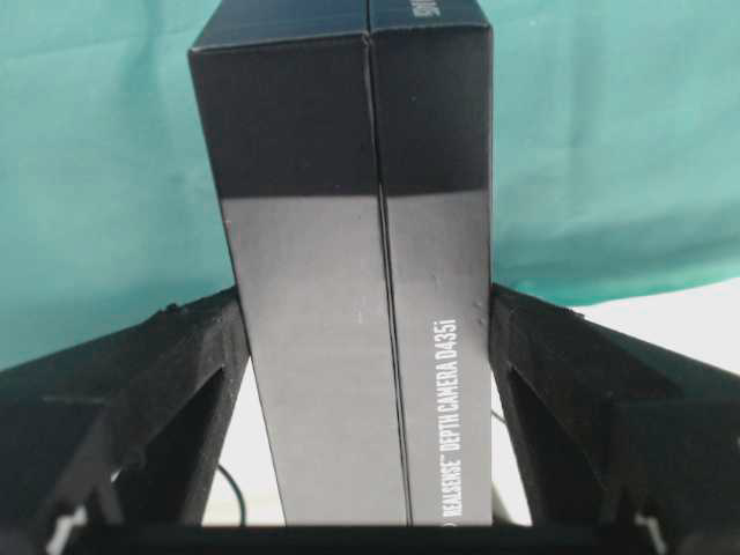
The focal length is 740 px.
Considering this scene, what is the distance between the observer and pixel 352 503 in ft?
0.58

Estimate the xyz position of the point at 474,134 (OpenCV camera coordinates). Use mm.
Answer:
(21, -24, 130)

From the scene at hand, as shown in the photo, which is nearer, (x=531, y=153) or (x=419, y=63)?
(x=419, y=63)

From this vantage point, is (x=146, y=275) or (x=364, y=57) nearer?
(x=364, y=57)

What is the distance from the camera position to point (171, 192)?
1.546 feet

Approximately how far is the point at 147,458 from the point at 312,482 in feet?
0.18

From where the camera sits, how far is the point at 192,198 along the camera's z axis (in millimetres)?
475

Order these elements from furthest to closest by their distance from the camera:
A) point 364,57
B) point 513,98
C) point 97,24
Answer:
point 513,98, point 97,24, point 364,57

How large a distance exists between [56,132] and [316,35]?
0.37 meters

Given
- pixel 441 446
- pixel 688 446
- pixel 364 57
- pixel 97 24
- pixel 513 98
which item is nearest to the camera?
pixel 688 446

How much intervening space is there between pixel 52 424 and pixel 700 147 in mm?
509

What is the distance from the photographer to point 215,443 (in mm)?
139

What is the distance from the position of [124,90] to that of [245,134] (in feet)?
1.11

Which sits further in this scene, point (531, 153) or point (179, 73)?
point (531, 153)

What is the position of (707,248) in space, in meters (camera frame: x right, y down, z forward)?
(0.266, -0.019, 0.560)

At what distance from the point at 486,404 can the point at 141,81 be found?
0.34 meters

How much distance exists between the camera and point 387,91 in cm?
12.5

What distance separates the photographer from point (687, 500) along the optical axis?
87 mm

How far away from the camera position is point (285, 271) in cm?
14.6

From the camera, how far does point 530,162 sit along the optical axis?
49.0 cm

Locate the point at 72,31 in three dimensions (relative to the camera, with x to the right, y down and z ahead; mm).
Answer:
(-162, -136, 415)

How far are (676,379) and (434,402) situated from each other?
70 millimetres

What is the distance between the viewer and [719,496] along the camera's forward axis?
88 mm
